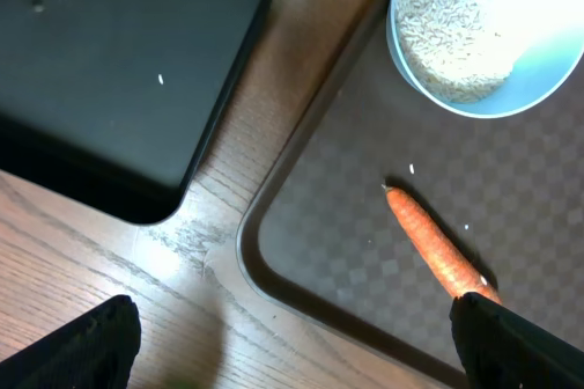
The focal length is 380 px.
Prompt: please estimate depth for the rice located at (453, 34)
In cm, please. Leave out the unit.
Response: 24.0

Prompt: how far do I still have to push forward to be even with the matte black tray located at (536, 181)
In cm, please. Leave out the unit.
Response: 18.1

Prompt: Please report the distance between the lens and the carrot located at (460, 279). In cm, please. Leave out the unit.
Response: 26.4

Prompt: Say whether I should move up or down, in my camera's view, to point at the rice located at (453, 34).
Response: up

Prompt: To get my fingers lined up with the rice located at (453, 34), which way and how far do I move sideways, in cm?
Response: right by 10.3

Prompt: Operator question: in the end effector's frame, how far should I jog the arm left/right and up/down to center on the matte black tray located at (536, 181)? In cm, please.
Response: right by 18.1, down by 5.0

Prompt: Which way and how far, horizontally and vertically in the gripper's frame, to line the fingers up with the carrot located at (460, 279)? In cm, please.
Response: right by 11.8, down by 10.6

